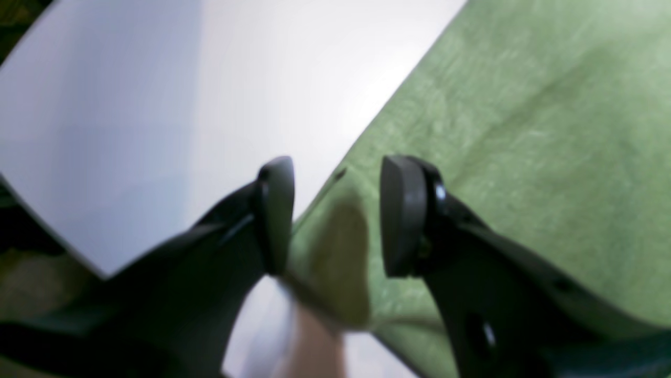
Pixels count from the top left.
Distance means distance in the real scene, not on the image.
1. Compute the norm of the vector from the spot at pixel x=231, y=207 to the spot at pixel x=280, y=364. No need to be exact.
Approximately 0.11 metres
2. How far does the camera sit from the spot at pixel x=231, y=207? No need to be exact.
Approximately 0.08 metres
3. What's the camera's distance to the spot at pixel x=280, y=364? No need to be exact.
Approximately 0.15 metres
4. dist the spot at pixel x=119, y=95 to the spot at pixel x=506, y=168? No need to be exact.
Approximately 0.23 metres
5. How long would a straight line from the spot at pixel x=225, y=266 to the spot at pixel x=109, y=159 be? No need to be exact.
Approximately 0.13 metres
